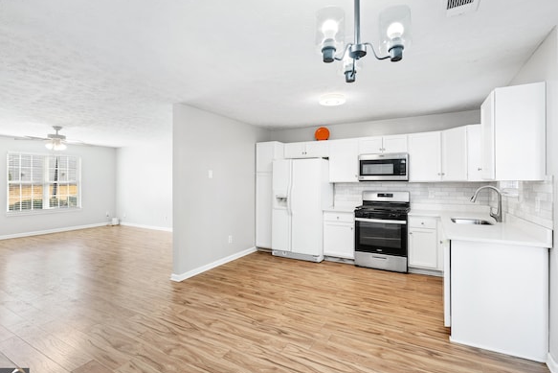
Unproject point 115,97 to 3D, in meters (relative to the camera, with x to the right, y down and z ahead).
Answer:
(-2.11, -1.15, 3.59)

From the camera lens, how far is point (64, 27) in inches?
76.2

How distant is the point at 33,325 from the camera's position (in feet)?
8.63

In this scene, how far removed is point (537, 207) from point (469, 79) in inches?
58.5

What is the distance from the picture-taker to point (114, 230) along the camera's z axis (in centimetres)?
774

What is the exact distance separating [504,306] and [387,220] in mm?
2053

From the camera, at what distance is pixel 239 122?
16.4 ft

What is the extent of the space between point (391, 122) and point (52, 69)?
4.63m

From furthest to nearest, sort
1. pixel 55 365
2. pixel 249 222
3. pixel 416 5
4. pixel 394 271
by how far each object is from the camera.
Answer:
pixel 249 222 → pixel 394 271 → pixel 55 365 → pixel 416 5

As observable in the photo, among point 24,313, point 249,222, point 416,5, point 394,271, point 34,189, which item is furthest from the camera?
point 34,189

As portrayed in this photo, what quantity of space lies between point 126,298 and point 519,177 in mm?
4012

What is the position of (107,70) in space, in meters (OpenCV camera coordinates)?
(-1.67, -1.13, 2.72)

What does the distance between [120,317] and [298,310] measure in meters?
1.78

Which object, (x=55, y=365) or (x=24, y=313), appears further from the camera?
(x=24, y=313)

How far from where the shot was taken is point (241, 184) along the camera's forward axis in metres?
5.06

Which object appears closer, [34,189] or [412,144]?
[412,144]

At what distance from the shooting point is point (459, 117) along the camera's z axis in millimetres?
4378

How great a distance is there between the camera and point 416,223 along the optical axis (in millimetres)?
4140

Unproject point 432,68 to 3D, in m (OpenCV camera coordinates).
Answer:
(1.48, -1.14, 2.74)

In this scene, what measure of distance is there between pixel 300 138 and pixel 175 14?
13.0 feet

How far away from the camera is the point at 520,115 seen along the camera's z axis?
221cm

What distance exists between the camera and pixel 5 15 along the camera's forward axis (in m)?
1.77

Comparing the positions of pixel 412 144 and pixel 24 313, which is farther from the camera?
pixel 412 144
